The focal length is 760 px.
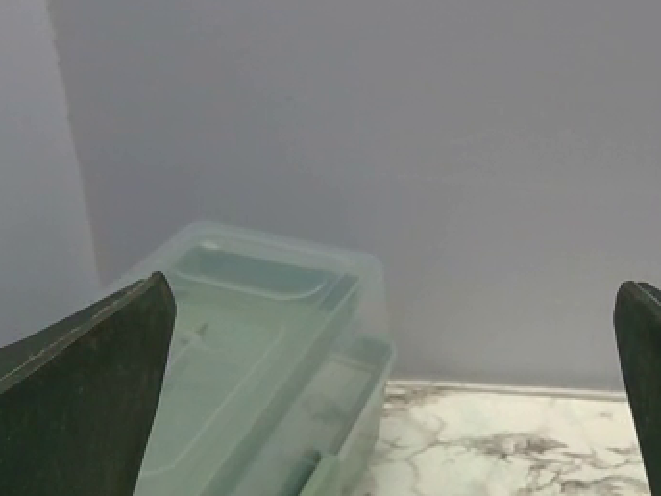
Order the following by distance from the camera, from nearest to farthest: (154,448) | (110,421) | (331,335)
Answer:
(110,421), (154,448), (331,335)

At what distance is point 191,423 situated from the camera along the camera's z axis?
48.1 centimetres

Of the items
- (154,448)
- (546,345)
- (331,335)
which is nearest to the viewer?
(154,448)

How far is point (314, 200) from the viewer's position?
0.749 meters

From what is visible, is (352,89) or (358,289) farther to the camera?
(352,89)

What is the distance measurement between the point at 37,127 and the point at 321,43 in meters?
0.261

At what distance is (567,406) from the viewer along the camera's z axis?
78.3cm

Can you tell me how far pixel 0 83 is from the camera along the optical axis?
2.082 ft

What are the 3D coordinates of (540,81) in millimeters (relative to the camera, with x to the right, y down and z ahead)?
(189, -149, 651)

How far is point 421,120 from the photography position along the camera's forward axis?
68.8 centimetres

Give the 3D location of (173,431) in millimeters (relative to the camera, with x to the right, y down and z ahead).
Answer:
(-93, 110, 477)

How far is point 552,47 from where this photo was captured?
0.634m

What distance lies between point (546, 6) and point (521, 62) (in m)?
0.053

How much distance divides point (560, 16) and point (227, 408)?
1.369 feet

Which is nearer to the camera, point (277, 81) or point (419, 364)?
point (277, 81)

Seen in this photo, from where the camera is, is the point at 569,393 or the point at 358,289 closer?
the point at 358,289

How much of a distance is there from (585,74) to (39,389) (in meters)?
0.623

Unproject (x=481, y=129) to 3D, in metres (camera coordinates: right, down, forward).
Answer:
(0.140, -0.110, 0.684)

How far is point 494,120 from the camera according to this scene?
2.219 ft

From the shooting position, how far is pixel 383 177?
72.4 cm

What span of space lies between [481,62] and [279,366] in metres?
0.321

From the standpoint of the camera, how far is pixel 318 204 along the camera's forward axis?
0.751 m

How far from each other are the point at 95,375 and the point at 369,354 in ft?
1.762
